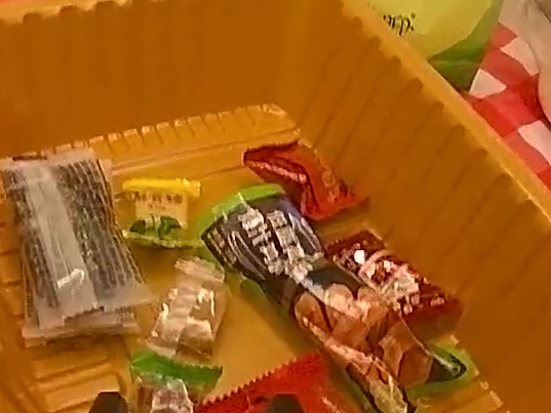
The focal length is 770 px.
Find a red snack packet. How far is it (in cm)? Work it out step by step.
Position in the image: (291, 165)
Endpoints: (265, 145), (342, 211)
Span in pixels = √((342 - 265)² + (211 - 145)²) = 101 px
Physical span ≈ 4.4 cm
Distance = focal length × physical span / span in pixels = 770 × 4.4 / 101 = 33.5 cm
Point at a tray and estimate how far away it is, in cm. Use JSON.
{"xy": [166, 77], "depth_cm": 34.8}
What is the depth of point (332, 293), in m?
0.271
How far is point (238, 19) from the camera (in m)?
0.348
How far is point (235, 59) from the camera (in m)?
0.357
